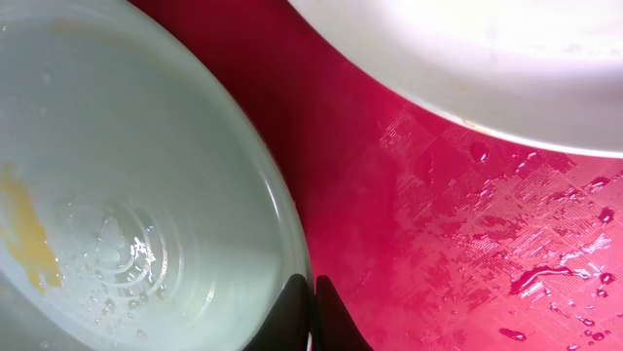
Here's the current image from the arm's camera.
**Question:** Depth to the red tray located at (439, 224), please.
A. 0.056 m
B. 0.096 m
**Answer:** B. 0.096 m

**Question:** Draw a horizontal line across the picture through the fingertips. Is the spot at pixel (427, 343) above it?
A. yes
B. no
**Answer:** B. no

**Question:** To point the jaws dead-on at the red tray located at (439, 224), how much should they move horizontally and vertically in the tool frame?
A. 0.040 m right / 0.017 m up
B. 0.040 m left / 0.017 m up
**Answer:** A. 0.040 m right / 0.017 m up

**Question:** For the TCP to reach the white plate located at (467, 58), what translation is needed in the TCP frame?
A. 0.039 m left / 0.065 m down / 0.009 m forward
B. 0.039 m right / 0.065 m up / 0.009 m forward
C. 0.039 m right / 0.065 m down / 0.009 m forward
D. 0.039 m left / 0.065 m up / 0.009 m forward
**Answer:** B. 0.039 m right / 0.065 m up / 0.009 m forward

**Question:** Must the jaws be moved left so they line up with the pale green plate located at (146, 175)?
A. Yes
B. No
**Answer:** A. Yes

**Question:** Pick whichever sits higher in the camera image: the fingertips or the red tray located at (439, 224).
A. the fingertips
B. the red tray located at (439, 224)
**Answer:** B. the red tray located at (439, 224)

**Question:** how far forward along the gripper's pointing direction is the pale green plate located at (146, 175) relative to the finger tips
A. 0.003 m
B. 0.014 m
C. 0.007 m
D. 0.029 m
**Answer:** D. 0.029 m

